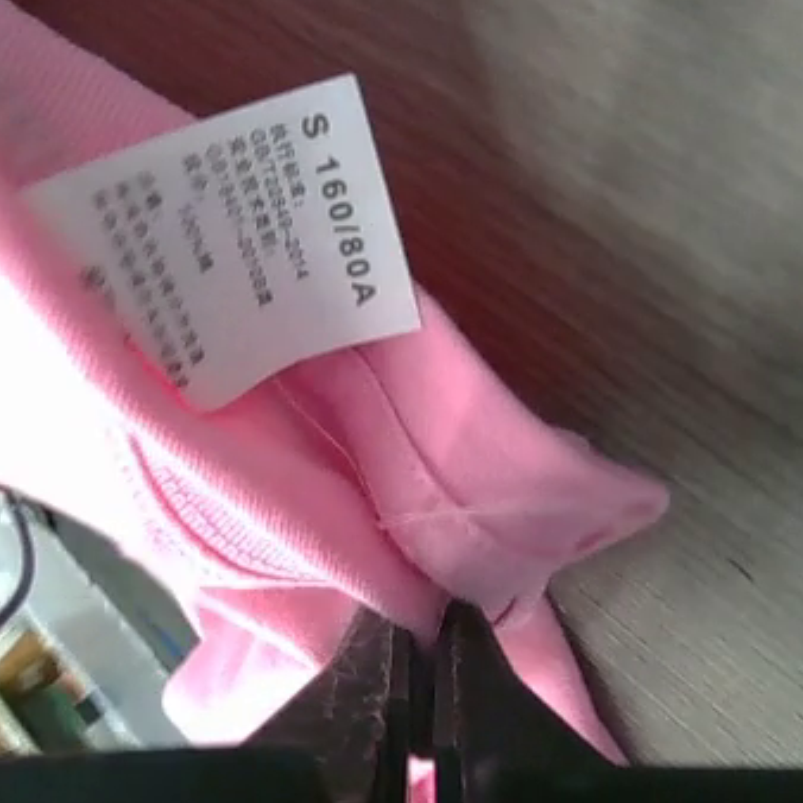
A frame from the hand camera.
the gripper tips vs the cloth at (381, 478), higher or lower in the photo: lower
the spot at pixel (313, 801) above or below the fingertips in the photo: below
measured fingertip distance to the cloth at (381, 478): 24 mm
